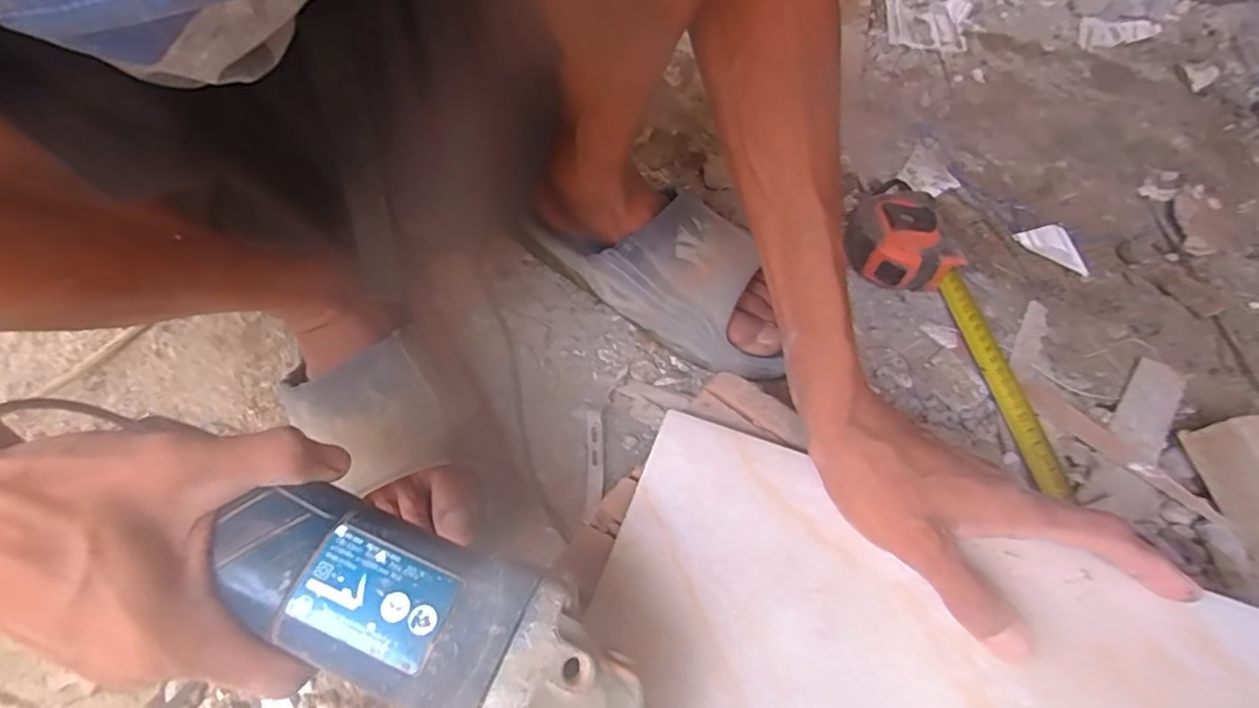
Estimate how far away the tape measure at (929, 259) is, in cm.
47.3
